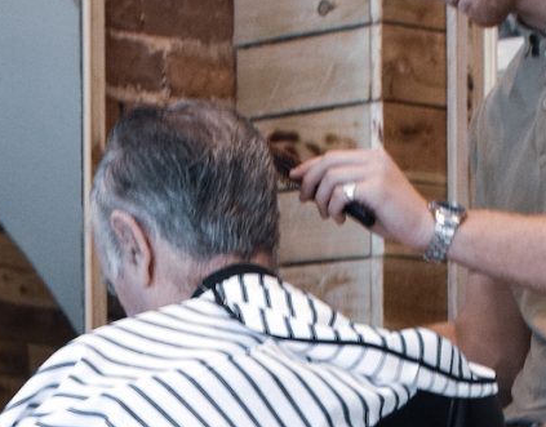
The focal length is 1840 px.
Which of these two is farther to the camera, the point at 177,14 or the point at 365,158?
the point at 177,14

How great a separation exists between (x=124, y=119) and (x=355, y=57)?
4.25 feet

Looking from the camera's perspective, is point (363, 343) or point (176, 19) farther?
point (176, 19)

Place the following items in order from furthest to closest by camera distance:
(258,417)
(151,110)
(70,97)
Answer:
(70,97)
(151,110)
(258,417)

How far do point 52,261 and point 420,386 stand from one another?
1.38 m

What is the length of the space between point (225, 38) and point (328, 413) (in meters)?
1.81

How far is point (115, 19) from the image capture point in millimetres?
3231

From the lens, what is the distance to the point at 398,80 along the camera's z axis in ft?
10.6

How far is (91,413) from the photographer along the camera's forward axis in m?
1.68

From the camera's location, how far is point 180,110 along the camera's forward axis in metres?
1.98

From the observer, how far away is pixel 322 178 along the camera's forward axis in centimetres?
214

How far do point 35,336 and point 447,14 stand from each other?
0.94m

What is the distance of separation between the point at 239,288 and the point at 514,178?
615mm

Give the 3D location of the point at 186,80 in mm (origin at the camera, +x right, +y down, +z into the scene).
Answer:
(-156, -239, 3324)

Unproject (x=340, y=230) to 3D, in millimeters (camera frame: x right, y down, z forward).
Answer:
(117, 29, 3225)

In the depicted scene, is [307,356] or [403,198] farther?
[403,198]

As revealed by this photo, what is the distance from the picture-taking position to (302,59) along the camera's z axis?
3.30 meters

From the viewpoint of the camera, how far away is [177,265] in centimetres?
192

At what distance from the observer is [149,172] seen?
1.92m

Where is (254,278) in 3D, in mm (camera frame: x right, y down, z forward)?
(-18, 65, 1852)

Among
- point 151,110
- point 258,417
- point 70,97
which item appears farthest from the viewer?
point 70,97

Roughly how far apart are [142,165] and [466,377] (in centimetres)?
41

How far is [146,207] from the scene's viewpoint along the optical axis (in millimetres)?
1919
